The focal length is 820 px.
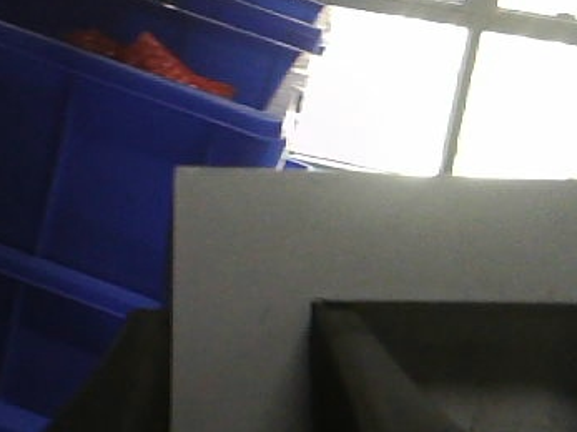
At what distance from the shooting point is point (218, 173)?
0.116 metres

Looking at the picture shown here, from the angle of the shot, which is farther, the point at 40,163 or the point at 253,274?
the point at 40,163

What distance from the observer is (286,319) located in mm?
111

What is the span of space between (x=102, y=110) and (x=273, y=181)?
450 millimetres

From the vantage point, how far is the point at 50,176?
553mm

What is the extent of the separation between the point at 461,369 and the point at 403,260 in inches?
0.83

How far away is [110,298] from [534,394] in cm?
48.8

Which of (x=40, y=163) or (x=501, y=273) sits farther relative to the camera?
(x=40, y=163)

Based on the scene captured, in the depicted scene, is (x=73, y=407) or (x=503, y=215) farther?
(x=503, y=215)

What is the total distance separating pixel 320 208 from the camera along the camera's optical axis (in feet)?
0.381

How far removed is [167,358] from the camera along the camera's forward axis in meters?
0.105

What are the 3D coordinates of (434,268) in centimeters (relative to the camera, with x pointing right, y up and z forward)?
(2.0, -0.7, 11.7)

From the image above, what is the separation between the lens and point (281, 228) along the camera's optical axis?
11.4cm

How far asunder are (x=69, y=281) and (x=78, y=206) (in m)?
0.061

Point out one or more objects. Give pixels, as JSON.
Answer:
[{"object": "window", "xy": [509, 10]}]

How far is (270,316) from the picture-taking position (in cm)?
11.0

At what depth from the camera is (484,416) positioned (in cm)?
12.4

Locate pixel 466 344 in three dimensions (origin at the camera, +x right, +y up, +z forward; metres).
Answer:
(0.026, -0.019, 0.126)
